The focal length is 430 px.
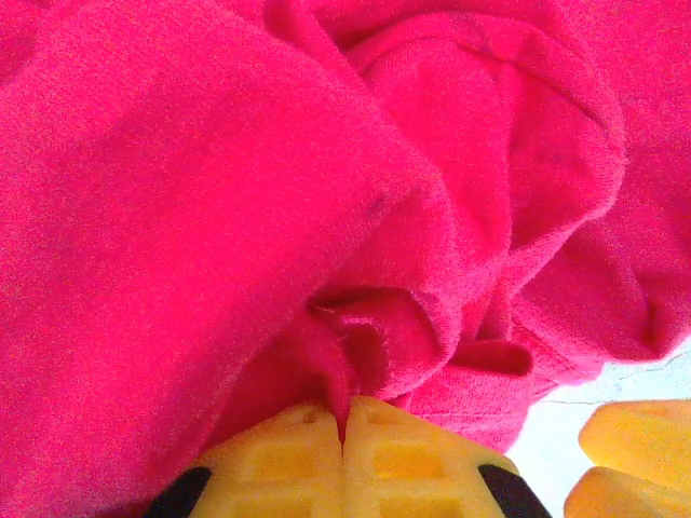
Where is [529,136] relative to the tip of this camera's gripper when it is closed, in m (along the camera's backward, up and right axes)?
(-0.005, 0.064, 0.044)

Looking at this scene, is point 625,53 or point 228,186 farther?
point 625,53

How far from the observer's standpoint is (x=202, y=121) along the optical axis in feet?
0.206

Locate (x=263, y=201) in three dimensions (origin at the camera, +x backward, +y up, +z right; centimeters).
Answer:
(-6.2, 0.9, -1.1)

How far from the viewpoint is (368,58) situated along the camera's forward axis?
0.091 metres

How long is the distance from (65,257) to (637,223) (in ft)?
0.541

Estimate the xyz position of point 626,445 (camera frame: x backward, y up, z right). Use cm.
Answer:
(-11.4, -5.0, 7.8)

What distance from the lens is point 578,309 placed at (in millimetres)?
136

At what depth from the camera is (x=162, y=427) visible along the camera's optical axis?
0.059 metres

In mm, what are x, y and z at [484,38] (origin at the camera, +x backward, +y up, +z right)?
(-95, 50, 33)

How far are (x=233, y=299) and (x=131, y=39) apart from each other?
0.135 ft

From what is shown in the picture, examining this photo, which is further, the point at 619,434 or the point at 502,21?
the point at 619,434

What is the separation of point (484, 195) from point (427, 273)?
26 millimetres

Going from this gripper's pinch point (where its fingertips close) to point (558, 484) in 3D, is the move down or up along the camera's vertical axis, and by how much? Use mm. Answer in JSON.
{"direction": "down", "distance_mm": 76}

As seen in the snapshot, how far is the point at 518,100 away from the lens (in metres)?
0.098

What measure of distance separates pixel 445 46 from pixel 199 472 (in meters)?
0.095

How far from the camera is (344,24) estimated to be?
9.3cm

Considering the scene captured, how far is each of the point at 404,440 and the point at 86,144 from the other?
2.68 inches

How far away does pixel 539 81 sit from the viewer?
0.313ft

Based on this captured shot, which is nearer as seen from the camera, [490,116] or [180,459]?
[180,459]

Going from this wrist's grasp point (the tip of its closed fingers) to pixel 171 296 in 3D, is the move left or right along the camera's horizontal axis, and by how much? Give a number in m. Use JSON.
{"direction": "left", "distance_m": 0.025}

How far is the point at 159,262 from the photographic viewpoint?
0.198 feet

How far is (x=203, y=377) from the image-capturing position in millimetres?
61

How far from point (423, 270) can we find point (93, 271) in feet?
0.172

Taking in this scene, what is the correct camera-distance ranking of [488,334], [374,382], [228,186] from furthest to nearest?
[488,334] → [374,382] → [228,186]

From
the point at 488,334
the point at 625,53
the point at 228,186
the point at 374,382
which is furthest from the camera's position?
the point at 625,53

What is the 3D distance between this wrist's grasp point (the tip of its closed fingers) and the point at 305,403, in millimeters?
13
